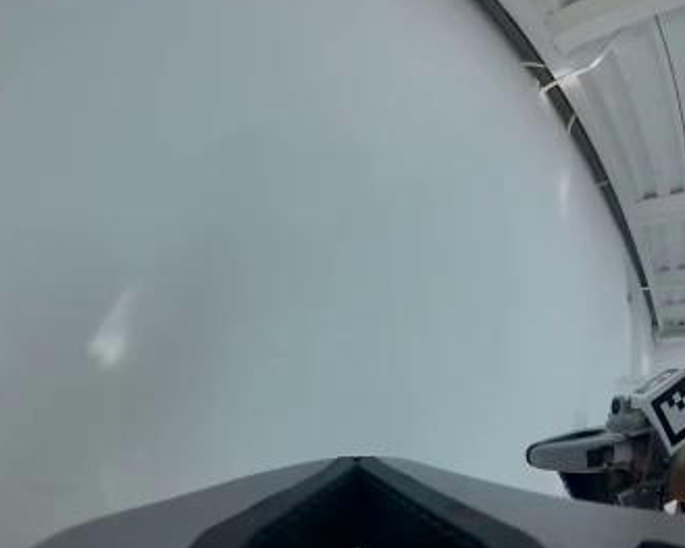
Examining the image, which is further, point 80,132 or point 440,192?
point 440,192

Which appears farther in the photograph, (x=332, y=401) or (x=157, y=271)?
(x=332, y=401)

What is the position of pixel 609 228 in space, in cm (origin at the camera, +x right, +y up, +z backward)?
(208.8, 40.9, -203.2)

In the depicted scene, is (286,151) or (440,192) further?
(440,192)

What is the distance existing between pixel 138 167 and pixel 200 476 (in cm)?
37.4

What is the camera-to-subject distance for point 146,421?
0.295 m

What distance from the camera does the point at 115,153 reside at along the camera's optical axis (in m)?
0.323

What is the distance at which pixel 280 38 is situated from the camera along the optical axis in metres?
0.488

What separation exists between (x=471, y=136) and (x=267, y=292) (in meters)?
0.733

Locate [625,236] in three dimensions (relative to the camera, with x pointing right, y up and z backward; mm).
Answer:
(2719, 428, -2419)

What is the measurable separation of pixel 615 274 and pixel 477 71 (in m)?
2.037

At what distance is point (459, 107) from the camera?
2.628 ft

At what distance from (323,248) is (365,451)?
1.061ft

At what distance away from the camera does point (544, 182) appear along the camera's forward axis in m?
1.134

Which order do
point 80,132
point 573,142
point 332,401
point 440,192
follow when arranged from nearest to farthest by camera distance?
1. point 80,132
2. point 332,401
3. point 440,192
4. point 573,142

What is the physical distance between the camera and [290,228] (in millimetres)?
444

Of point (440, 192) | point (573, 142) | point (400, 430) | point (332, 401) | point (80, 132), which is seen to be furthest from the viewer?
point (573, 142)

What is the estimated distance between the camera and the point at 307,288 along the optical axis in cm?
44.3

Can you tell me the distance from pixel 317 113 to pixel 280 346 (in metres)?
0.383

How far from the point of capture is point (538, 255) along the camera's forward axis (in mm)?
960

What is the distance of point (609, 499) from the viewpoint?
0.231 metres

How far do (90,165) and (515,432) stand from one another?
1039mm

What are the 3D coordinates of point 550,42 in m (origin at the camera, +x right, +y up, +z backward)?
(0.957, 1.118, -1.154)
